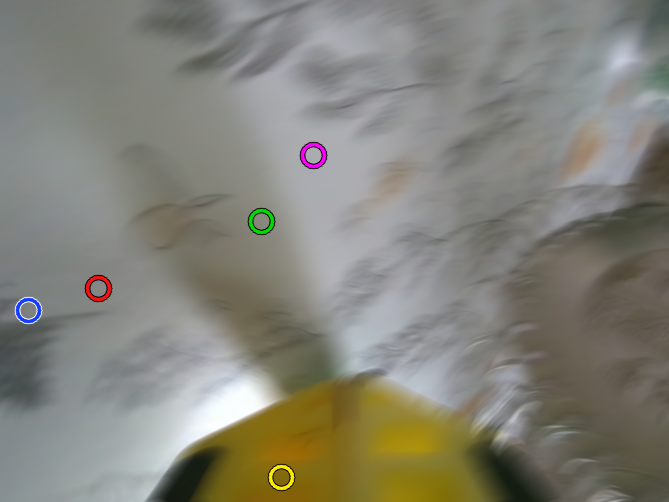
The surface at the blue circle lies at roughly 5.6 centimetres from the camera.
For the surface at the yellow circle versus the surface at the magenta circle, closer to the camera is the surface at the yellow circle.
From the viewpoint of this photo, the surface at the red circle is 6.2 centimetres away.
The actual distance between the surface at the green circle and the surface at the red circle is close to 3.1 centimetres.
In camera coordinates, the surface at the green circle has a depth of 8.1 centimetres.
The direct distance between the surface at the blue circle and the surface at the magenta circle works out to 5.5 centimetres.
